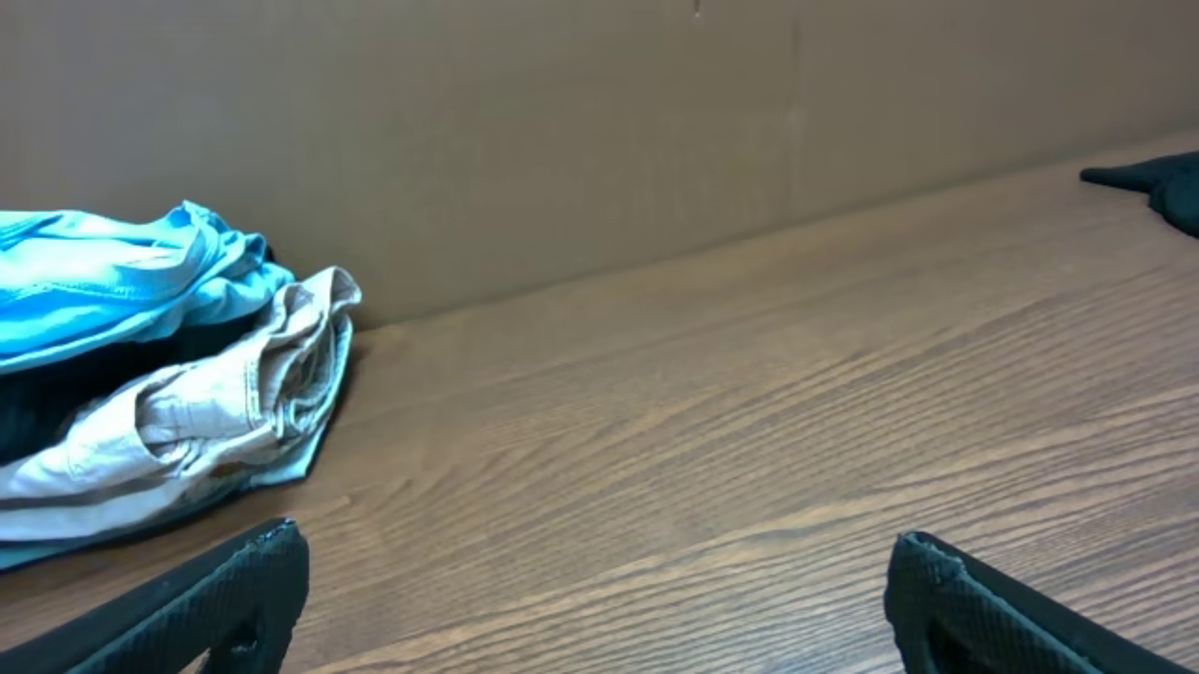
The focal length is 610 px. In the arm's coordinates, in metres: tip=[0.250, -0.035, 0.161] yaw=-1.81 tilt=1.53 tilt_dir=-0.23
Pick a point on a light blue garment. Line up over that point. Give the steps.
Light blue garment: at (109, 281)
Where the gripper would land: below the image
Offset right in the image ≈ -0.270 m
Offset up in the image ≈ 0.231 m
Image right, in the arm's axes = (cos(yaw), sin(yaw)) = (cos(-1.81), sin(-1.81)) = (-0.237, -0.972)
Image up, in the arm's axes = (-sin(yaw), cos(yaw)) = (0.972, -0.237)
Move = offset right × image right + offset up × image up = -0.270 × (-0.237, -0.972) + 0.231 × (0.972, -0.237) = (0.289, 0.208) m
Target = tip + move = (0.250, -0.035) + (0.289, 0.208) = (0.539, 0.173) m
Distance to move = √(0.289² + 0.208²) = 0.356 m
Lined up already (within 0.02 m)? 0.356 ≥ 0.02, so no
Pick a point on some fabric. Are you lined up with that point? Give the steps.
Fabric: at (210, 424)
Where the gripper would land: below the image
Offset right in the image ≈ -0.240 m
Offset up in the image ≈ 0.210 m
Image right, in the arm's axes = (cos(yaw), sin(yaw)) = (cos(-1.81), sin(-1.81)) = (-0.237, -0.972)
Image up, in the arm's axes = (-sin(yaw), cos(yaw)) = (0.972, -0.237)
Move = offset right × image right + offset up × image up = -0.240 × (-0.237, -0.972) + 0.210 × (0.972, -0.237) = (0.261, 0.184) m
Target = tip + move = (0.250, -0.035) + (0.261, 0.184) = (0.511, 0.149) m
Distance to move = √(0.261² + 0.184²) = 0.319 m
Lined up (within 0.02 m)? 0.319 ≥ 0.02, so no
